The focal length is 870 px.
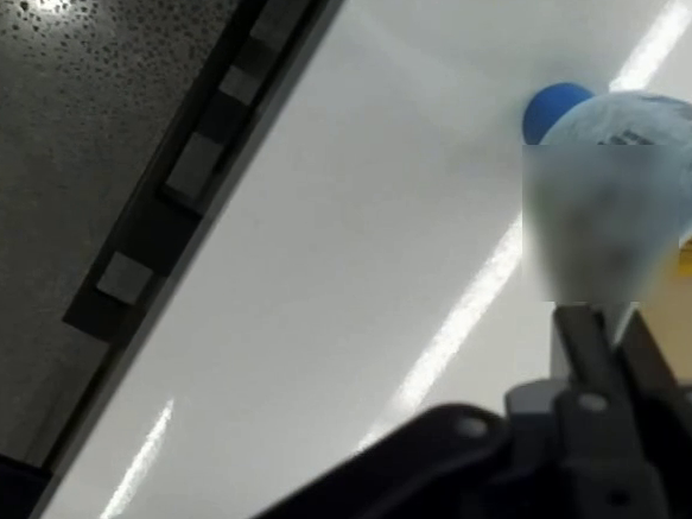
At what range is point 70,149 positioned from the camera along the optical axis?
1174 mm

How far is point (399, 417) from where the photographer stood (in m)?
0.352

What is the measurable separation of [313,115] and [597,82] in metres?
0.099

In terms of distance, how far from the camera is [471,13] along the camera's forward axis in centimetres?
28.5

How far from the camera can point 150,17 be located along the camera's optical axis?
1.105 meters

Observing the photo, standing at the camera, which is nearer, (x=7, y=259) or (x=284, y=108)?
(x=284, y=108)

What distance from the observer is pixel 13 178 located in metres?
1.189

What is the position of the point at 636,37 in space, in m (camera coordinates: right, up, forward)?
(0.100, 0.076, 0.289)

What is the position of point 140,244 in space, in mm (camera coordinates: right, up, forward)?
(-97, 7, 434)

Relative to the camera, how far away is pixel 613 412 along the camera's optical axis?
12.1 cm

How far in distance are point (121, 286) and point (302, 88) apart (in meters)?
0.426

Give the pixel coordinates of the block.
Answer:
(556, 111)

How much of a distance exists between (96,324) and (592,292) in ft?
1.876

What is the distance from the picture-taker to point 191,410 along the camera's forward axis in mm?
346

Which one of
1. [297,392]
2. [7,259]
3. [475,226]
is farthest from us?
[7,259]

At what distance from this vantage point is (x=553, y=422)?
12.2 centimetres

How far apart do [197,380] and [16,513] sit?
21.0cm

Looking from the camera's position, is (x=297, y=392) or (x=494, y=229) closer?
(x=494, y=229)
